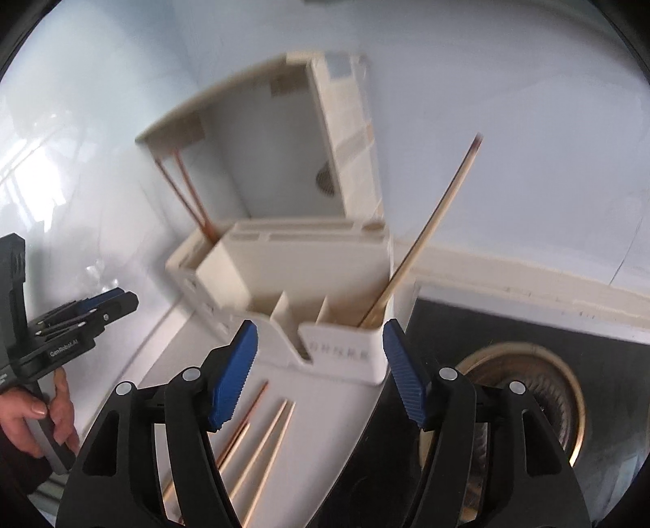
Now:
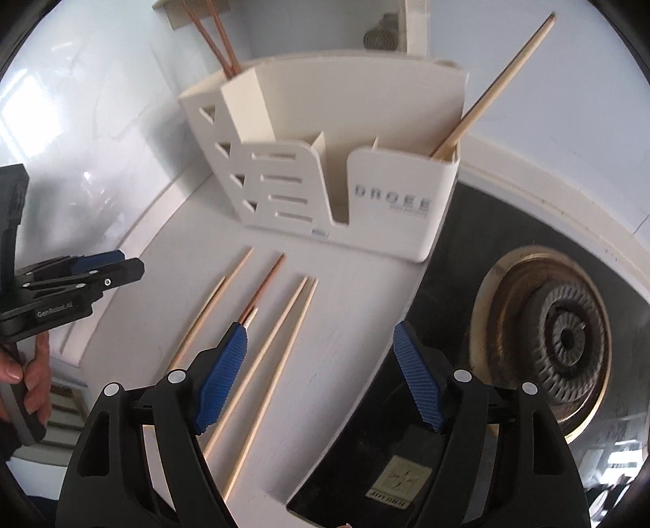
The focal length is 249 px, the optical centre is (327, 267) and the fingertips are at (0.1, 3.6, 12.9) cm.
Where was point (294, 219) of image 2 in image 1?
[273, 356]
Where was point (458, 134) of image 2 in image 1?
[388, 294]
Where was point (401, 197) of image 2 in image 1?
[345, 350]
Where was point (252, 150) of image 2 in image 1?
[230, 313]
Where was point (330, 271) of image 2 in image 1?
[305, 395]
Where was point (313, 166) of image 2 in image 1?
[275, 331]
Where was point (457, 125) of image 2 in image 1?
[387, 286]
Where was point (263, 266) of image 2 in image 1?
[252, 390]
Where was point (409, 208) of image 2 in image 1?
[352, 357]
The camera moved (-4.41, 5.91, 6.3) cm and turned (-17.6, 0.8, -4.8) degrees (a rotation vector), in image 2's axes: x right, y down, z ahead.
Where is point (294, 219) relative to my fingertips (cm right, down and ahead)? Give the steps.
Match in image 1: (273, 356)
Lens distortion: too large to triangulate
Depth by eye ≈ 24.3 cm
Right of the camera = (x - centre x) · depth / focal length = (294 - 327) · 24.3 / 249 = -3.2 cm
Down from the camera = (y - centre y) · depth / focal length = (219 - 267) · 24.3 / 249 = -4.7 cm
Offset = (right, down, depth) - fingertips = (-3.2, -4.7, 24.3) - (0.1, 3.6, 12.9) = (-3.3, -8.3, 11.4) cm
Is that point where the fingertips would close? no
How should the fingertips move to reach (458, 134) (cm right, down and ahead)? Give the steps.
Match in image 1: (388, 294)
Lens distortion: too large to triangulate
Depth by eye ≈ 13.7 cm
Right of the camera ≈ 9.1 cm
Down from the camera ≈ -9.2 cm
Offset = (right, down, depth) - fingertips = (9.1, -9.2, 13.7) - (0.1, 3.6, 12.9) = (9.0, -12.8, 0.8) cm
Is that point where the fingertips would close? no
